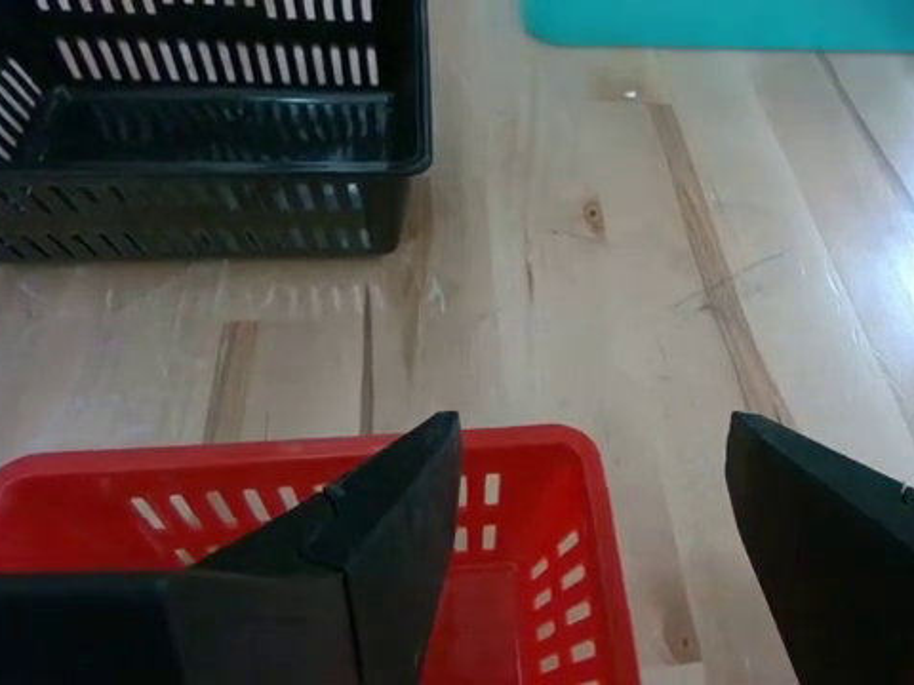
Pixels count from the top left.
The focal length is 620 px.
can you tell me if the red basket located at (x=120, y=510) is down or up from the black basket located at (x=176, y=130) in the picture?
down
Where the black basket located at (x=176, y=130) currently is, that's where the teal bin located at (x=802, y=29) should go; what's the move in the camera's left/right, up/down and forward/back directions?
left by 270 mm, down by 74 mm, back by 69 mm
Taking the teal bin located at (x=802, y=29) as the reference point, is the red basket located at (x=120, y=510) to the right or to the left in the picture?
left
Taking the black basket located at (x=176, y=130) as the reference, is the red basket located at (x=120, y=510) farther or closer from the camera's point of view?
closer
